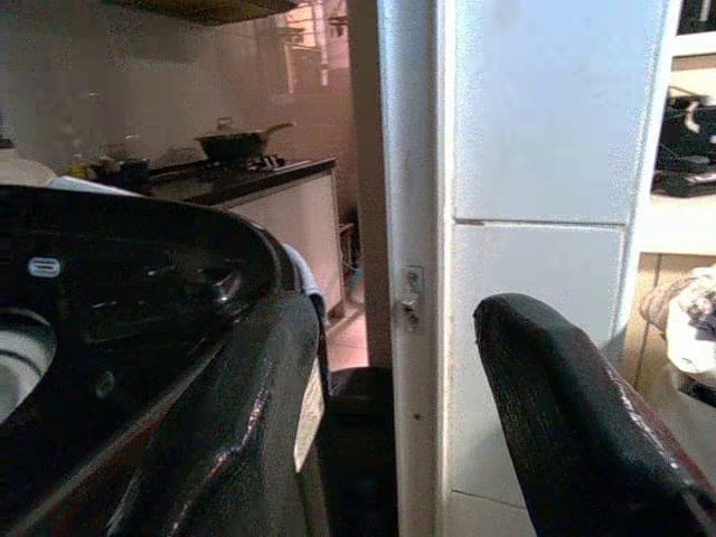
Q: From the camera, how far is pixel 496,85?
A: 32.7 cm
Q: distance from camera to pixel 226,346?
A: 8.1 cm
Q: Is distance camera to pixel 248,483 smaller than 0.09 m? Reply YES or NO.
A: YES
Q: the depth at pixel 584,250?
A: 35.0 cm
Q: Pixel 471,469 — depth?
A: 45.5 cm
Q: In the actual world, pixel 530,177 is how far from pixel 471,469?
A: 29.6 cm
